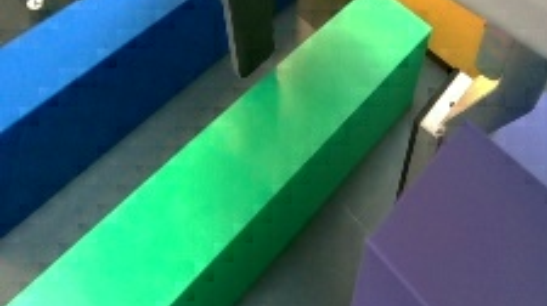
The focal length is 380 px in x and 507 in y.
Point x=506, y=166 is 4.0 inches above the tabletop.
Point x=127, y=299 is 1.4 inches above the tabletop.
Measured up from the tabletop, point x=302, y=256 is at 0.0 inches.
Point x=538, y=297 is 4.0 inches above the tabletop.
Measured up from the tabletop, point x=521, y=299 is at 4.0 inches.
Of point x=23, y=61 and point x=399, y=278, point x=23, y=61 is lower.
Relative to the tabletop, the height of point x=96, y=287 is 1.4 inches.
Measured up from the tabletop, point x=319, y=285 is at 0.0 inches.
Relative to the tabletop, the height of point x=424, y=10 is 0.8 inches.
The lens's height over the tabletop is 6.0 inches.
